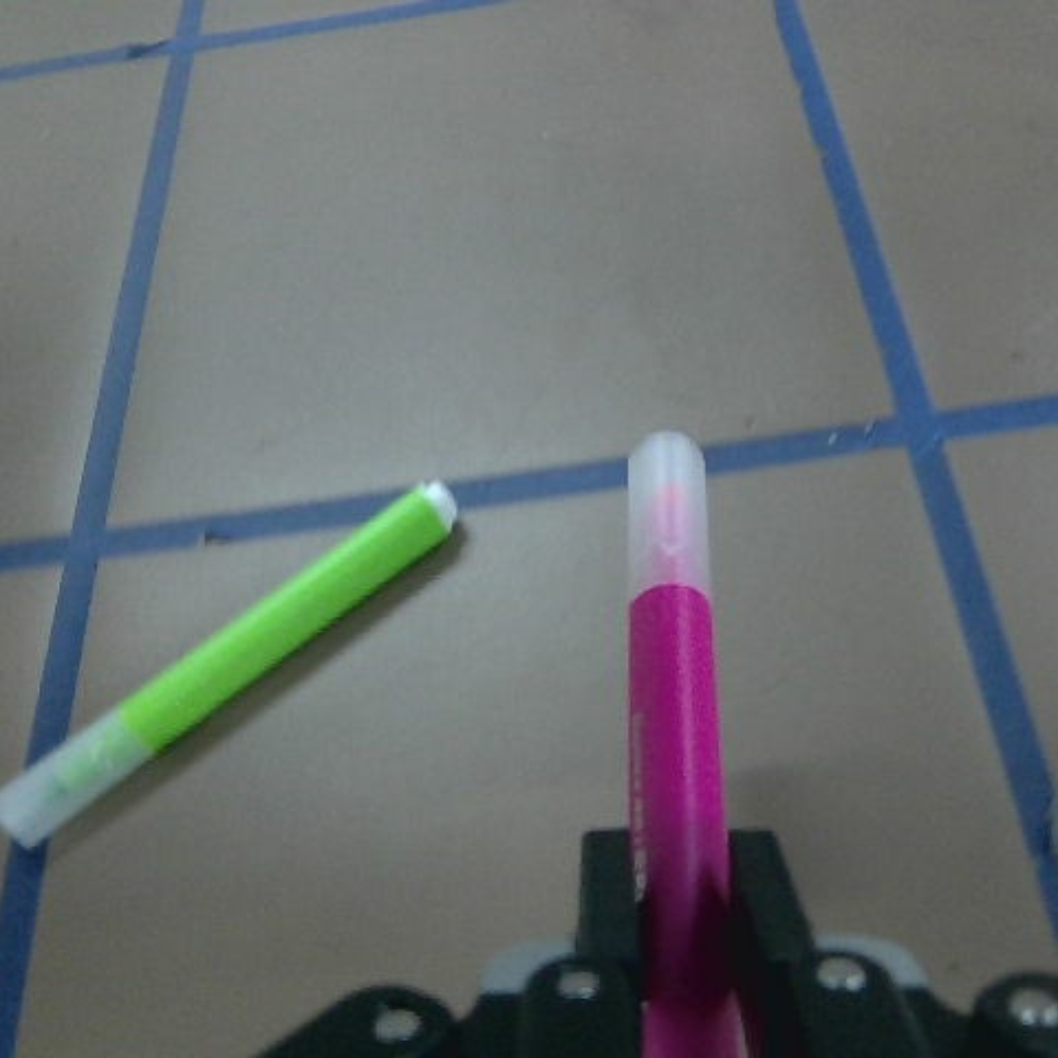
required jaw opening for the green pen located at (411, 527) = 0.016 meters
